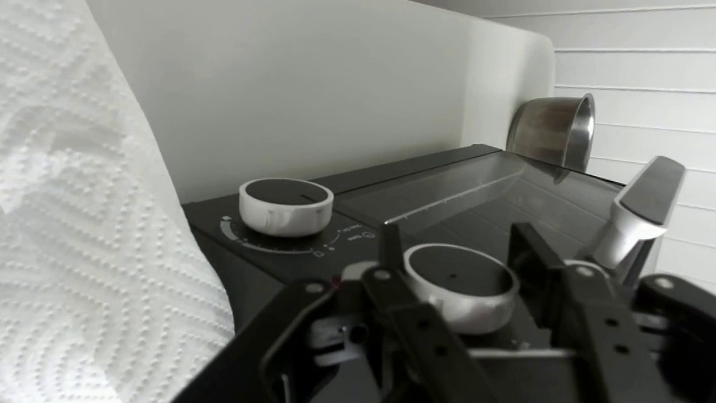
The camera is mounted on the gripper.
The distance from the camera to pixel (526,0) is 97.6 centimetres.
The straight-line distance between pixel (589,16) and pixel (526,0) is 14.2 centimetres.
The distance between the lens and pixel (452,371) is 8.0 centimetres.
